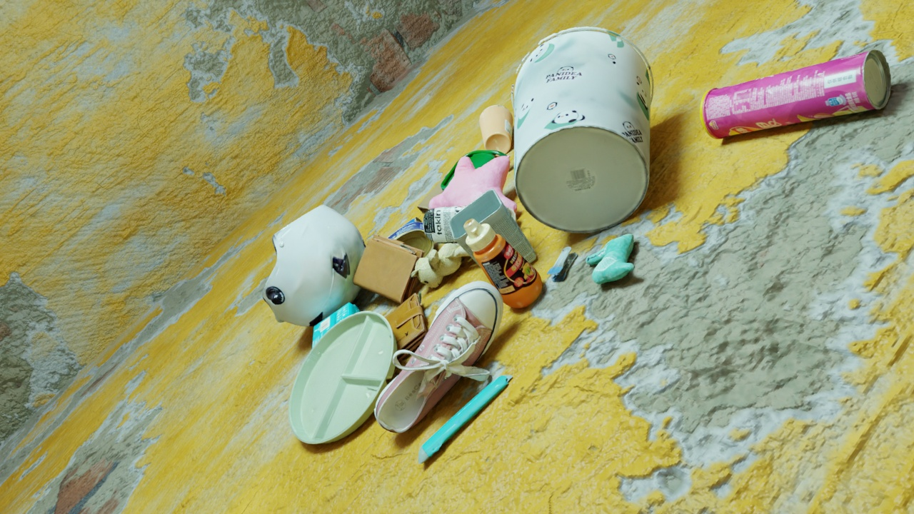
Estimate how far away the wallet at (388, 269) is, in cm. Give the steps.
Edges: (358, 264), (412, 286)
Actual size parallel to the image plane ≈ 10.7 cm
Size in pixels = √((412 − 358)² + (286 − 264)²) = 58 px
Focal length ≈ 660 px
Distance from the camera = focal length × actual size ÷ size in pixels = 660 × 10.7 ÷ 58 = 121.8 cm
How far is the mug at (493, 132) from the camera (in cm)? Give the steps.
Edges: (496, 104), (496, 150)
Actual size parallel to the image plane ≈ 10.3 cm
Size in pixels = 150 − 104 = 46 px
Distance from the camera = focal length × actual size ÷ size in pixels = 660 × 10.3 ÷ 46 = 147.8 cm
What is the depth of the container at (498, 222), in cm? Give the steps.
Edges: (483, 193), (533, 262)
Actual size parallel to the image plane ≈ 13.3 cm
Size in pixels = √((533 − 483)² + (262 − 193)²) = 85 px
Distance from the camera = focal length × actual size ÷ size in pixels = 660 × 13.3 ÷ 85 = 103.3 cm
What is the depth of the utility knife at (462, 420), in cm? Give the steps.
Edges: (418, 459), (508, 375)
Actual size parallel to the image plane ≈ 15.4 cm
Size in pixels = √((508 − 418)² + (459 − 375)²) = 123 px
Distance from the camera = focal length × actual size ÷ size in pixels = 660 × 15.4 ÷ 123 = 82.6 cm
